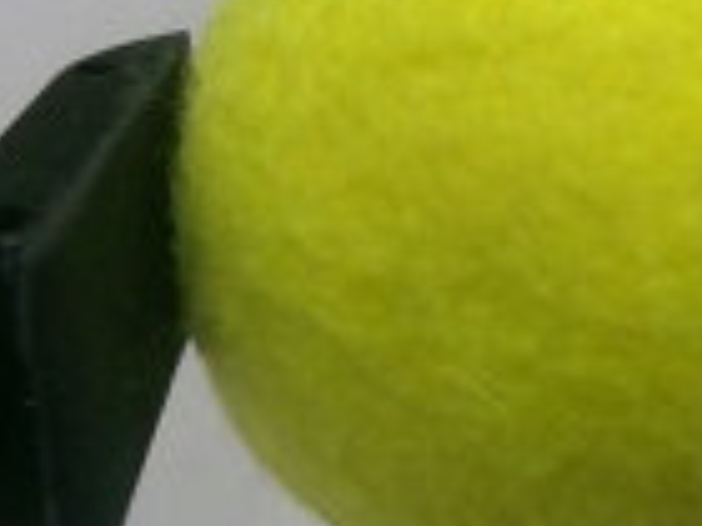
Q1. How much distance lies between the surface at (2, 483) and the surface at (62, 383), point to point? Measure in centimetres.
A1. 1.0 centimeters

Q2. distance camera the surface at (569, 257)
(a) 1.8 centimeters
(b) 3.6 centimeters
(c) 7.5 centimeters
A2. c

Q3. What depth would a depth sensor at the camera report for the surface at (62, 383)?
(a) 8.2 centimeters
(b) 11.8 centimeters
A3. a

